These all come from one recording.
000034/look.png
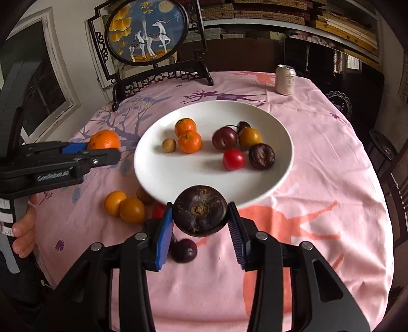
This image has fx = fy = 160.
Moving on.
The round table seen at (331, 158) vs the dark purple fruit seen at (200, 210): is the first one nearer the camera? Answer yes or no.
no
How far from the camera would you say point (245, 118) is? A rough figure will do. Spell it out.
twenty-nine centimetres
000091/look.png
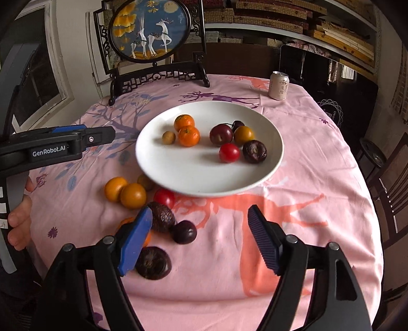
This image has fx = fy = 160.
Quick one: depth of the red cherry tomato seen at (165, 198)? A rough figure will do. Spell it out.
nineteen centimetres
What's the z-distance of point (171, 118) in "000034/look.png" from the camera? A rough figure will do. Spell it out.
thirty-one centimetres
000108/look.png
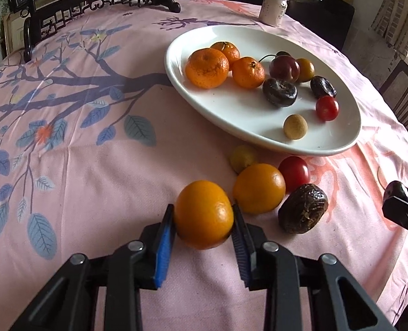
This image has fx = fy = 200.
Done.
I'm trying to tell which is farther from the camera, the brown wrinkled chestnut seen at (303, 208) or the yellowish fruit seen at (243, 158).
the yellowish fruit
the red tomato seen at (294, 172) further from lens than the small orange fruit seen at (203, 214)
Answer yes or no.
yes
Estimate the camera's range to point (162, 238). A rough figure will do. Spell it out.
nine centimetres
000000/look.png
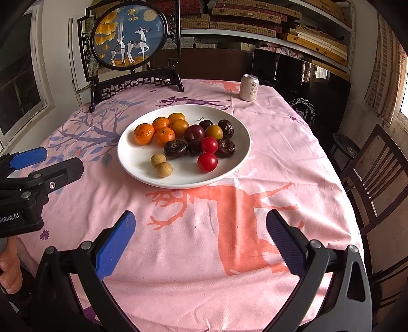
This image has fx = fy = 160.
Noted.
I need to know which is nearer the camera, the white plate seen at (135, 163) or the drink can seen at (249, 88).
the white plate
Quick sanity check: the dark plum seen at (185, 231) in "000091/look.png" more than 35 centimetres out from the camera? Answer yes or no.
no
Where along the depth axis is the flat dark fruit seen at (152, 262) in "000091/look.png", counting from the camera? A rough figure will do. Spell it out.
fourteen centimetres
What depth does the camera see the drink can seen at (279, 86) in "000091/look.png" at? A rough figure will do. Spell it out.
forty-one centimetres
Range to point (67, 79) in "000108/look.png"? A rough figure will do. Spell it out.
twenty centimetres
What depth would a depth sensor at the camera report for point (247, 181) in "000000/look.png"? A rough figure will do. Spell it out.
twenty-five centimetres
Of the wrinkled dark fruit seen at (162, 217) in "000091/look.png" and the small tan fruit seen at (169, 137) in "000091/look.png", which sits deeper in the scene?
the small tan fruit
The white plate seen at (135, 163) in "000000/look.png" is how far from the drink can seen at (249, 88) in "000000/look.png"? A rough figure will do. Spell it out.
forty-three centimetres
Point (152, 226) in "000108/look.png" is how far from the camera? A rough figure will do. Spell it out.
ten centimetres
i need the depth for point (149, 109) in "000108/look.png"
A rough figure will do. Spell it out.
eighteen centimetres
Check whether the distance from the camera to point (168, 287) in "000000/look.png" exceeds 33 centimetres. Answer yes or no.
no
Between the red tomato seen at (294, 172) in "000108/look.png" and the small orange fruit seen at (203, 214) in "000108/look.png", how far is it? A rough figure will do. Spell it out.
nine centimetres
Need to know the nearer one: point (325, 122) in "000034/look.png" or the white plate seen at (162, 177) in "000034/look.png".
the white plate seen at (162, 177) in "000034/look.png"
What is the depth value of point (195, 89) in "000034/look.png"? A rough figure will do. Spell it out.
forty-seven centimetres
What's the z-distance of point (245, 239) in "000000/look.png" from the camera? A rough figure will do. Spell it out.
eighteen centimetres
